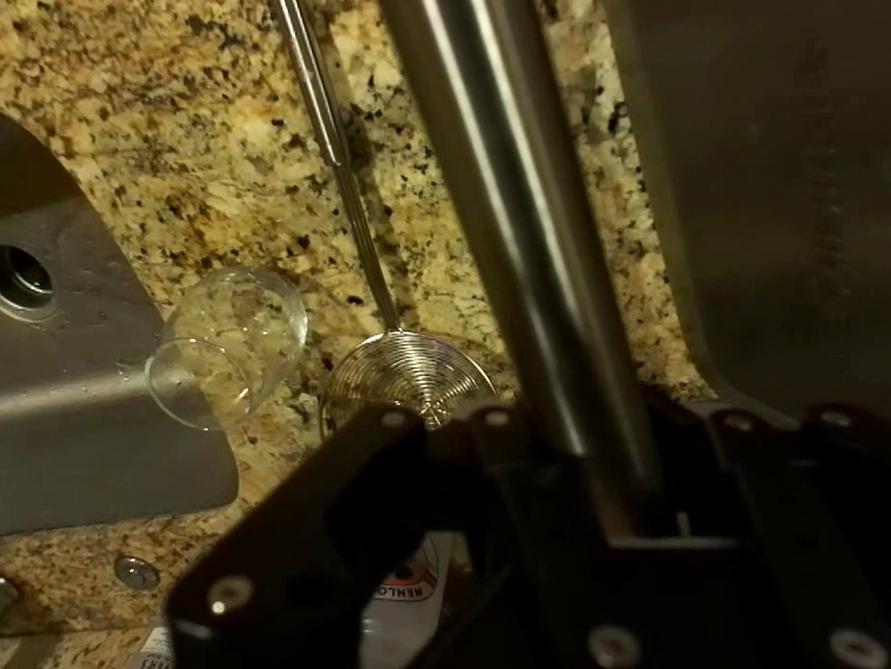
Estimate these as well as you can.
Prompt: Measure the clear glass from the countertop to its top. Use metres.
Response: 0.06 m

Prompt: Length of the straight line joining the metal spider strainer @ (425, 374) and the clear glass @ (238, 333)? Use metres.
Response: 0.15 m

